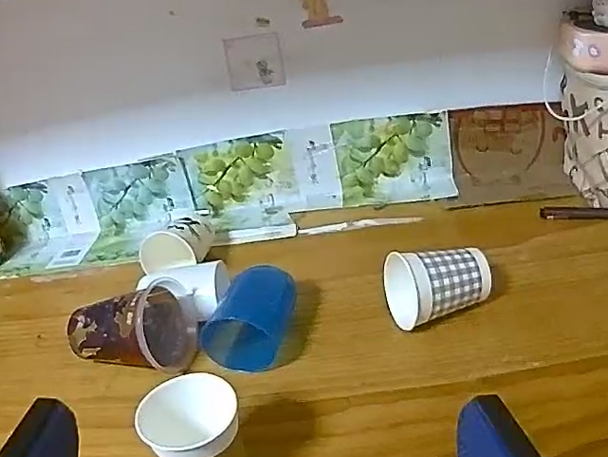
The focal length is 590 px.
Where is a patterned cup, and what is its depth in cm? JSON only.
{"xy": [427, 286], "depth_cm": 49.8}
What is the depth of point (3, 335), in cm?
67.2
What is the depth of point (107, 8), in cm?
70.6
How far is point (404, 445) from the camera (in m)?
0.419
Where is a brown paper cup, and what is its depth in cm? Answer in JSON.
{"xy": [190, 418], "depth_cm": 39.5}
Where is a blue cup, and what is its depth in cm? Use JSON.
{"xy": [248, 329], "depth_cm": 52.8}
